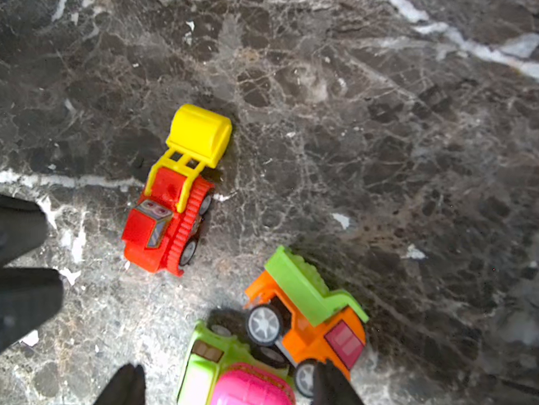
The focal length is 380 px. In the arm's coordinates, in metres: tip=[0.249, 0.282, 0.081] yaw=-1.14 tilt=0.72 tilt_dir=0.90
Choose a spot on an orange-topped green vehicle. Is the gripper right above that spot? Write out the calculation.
Orange-topped green vehicle: at (303, 318)
Going straight down, the gripper lands at: (265, 337)
Error right in the picture ≈ 0.012 m
Error up in the picture ≈ 0.005 m
Picture right, in the arm's axes = (cos(yaw), sin(yaw)) = (cos(-1.14), sin(-1.14)) = (0.418, -0.909)
Picture up, in the arm's axes = (-sin(yaw), cos(yaw)) = (0.909, 0.418)
Move = error right * picture right + error up * picture up = 0.012 * (0.418, -0.909) + 0.005 * (0.909, 0.418) = (0.010, -0.009) m
Target = tip + move = (0.249, 0.282) + (0.010, -0.009) = (0.259, 0.273) m
Length of the move = sqrt(0.010^2 + (-0.009)^2) = 0.013 m
Lined up (within 0.02 m)? 0.013 < 0.02, so yes
